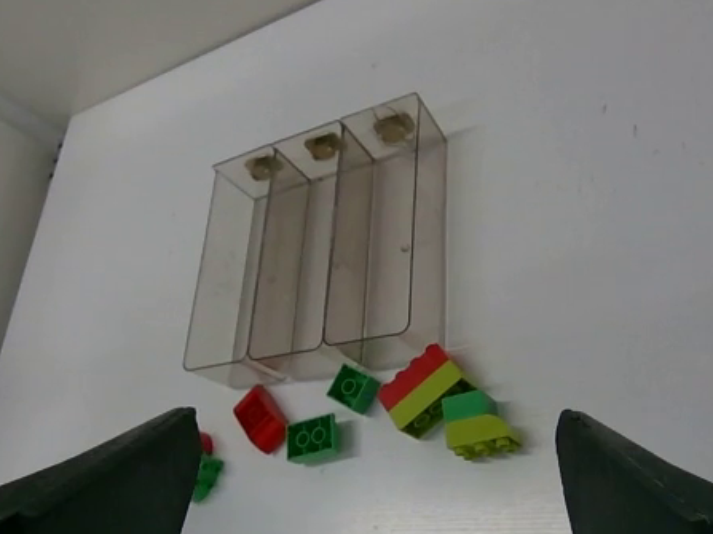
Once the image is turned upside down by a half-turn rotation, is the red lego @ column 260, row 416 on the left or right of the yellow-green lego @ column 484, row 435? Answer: right
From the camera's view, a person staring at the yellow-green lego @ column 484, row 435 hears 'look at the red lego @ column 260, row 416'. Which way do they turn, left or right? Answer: left
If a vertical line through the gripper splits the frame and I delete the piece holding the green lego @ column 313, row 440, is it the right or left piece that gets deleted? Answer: left
